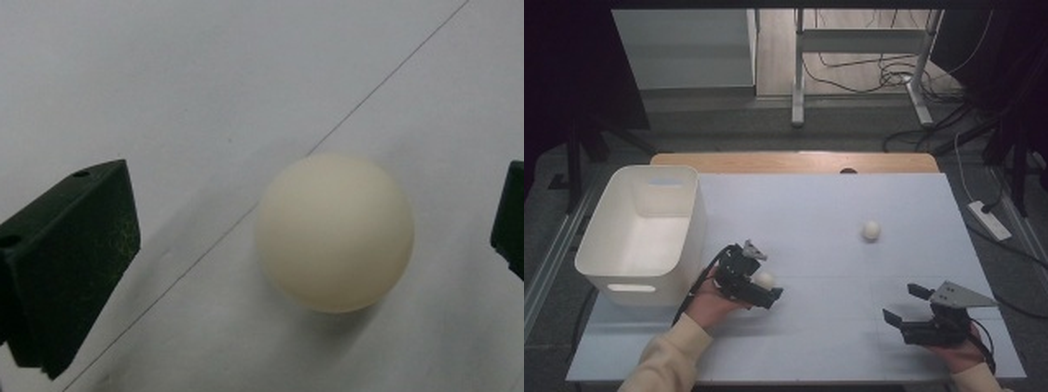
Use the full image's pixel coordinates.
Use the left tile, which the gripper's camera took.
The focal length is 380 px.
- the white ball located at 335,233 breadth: 38 millimetres
